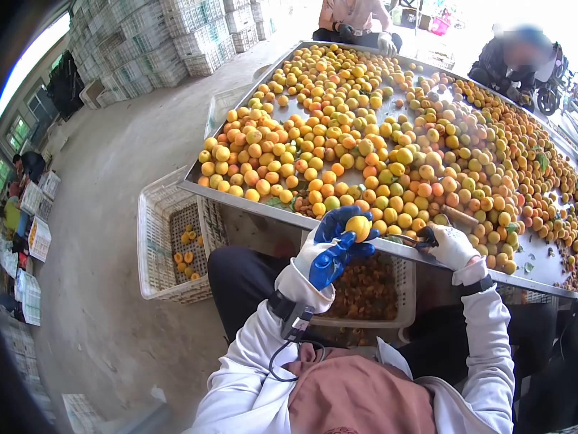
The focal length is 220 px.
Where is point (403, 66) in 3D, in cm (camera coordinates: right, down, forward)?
(54.4, -76.4, 80.6)

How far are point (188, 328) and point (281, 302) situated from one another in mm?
767

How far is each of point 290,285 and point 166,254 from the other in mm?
841

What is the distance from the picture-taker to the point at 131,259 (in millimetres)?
1000

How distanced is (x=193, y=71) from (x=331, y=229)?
2162 mm

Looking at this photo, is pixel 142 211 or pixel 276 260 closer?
pixel 276 260

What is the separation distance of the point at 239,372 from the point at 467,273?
446 mm

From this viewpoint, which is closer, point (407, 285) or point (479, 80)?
point (407, 285)

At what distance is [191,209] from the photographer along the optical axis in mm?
1106

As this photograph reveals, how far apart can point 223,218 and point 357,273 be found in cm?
66.2

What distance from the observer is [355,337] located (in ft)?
2.41

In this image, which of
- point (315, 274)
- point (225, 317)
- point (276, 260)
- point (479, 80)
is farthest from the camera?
point (479, 80)

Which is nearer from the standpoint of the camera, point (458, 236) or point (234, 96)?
point (458, 236)

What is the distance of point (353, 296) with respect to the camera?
69.4 centimetres

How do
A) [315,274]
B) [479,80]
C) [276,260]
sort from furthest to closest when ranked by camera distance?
[479,80] > [276,260] > [315,274]

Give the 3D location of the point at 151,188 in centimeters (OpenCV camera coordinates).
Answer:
(-66.0, -13.1, 90.5)

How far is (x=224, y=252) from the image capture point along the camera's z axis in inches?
18.65

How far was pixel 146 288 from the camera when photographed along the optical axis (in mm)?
705

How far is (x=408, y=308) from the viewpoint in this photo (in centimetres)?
54.8

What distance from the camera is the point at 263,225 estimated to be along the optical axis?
991mm

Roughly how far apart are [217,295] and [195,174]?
41.2cm

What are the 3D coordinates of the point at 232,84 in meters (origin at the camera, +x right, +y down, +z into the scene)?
(-0.487, -1.037, 1.496)

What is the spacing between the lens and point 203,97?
1519mm
